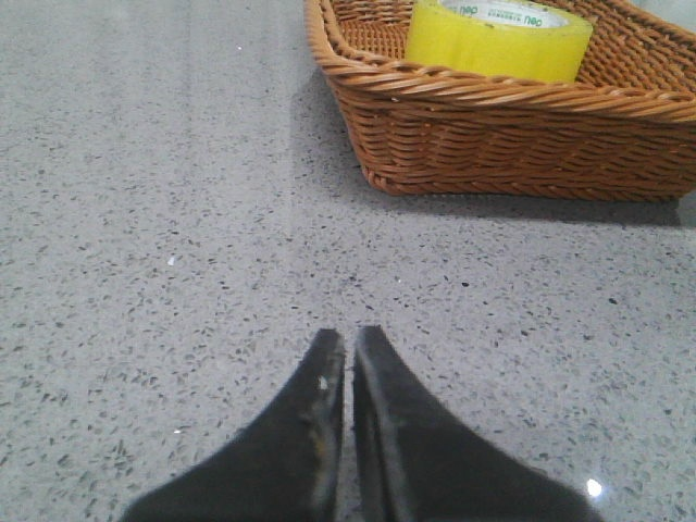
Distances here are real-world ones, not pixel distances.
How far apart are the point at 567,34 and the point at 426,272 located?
7.20 inches

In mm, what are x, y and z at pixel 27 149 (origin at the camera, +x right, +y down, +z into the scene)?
(-154, -43, 259)

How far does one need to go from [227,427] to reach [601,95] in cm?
18.2

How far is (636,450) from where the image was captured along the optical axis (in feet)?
0.525

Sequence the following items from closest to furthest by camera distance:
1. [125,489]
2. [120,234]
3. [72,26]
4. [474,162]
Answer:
[125,489], [120,234], [474,162], [72,26]

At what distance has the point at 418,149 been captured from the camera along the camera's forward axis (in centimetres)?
23.4

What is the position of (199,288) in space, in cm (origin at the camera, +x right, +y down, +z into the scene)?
(-5.4, 1.8, 19.4)

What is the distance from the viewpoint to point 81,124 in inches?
11.25

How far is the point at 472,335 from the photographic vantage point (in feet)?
0.626

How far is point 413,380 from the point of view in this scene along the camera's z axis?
8.9 centimetres

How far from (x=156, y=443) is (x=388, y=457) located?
101 millimetres

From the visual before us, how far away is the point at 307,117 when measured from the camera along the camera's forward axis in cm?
32.5

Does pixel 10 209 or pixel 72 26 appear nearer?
pixel 10 209

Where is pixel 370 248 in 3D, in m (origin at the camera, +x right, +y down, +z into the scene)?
(0.009, 0.004, 0.226)

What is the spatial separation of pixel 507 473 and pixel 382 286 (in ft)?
0.480

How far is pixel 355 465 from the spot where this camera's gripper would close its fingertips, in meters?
0.042

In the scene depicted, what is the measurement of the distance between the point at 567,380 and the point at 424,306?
53 mm

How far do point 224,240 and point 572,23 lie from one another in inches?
10.04

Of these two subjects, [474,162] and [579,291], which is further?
[474,162]

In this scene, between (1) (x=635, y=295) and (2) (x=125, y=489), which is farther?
(1) (x=635, y=295)

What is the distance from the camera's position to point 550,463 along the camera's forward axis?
0.503 ft

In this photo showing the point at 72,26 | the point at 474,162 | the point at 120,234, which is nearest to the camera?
the point at 120,234

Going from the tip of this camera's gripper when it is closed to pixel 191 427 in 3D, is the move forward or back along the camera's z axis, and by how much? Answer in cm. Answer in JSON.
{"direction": "forward", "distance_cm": 3.3}

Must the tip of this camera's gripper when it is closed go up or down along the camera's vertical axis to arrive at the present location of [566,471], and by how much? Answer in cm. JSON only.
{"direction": "down", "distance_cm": 3.2}

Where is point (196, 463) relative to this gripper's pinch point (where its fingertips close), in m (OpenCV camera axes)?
(-0.039, 0.026, 0.025)

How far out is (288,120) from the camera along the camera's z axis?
320 mm

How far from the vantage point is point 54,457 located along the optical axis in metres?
0.138
